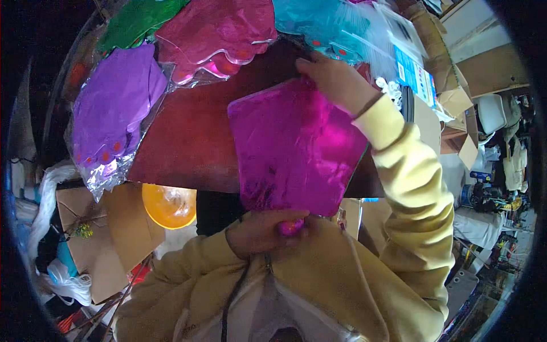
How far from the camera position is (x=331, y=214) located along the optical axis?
0.278m

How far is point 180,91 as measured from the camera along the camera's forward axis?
0.245 m

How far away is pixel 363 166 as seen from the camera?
0.293 meters

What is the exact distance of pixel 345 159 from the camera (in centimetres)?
28.7

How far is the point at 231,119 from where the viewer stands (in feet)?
0.839

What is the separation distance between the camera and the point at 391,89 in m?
0.300

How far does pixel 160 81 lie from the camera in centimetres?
22.4

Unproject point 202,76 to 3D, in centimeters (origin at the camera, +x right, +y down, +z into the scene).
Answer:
(-12.1, -15.4, 24.4)

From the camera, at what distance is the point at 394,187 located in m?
0.190

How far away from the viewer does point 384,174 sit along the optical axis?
0.687ft
